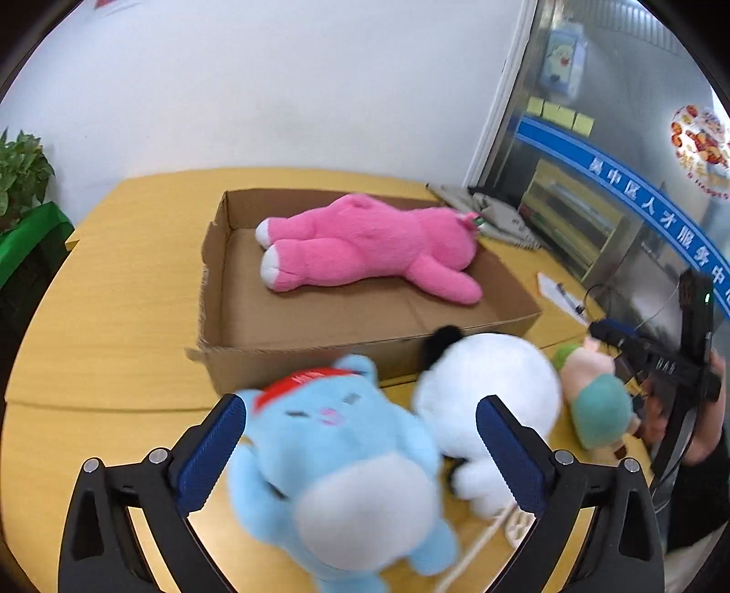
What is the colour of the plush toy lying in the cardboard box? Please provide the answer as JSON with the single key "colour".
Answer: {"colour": "pink"}
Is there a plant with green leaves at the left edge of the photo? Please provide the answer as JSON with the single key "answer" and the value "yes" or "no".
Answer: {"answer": "yes"}
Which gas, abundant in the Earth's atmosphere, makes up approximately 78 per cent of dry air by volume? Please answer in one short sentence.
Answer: Nitrogen makes up approximately 78 per cent of dry air by volume.
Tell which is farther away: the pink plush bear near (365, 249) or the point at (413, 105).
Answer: the point at (413, 105)
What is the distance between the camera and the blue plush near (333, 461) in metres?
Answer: 0.148 metres
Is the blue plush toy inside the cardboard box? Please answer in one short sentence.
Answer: No, the blue plush toy is outside the cardboard box.
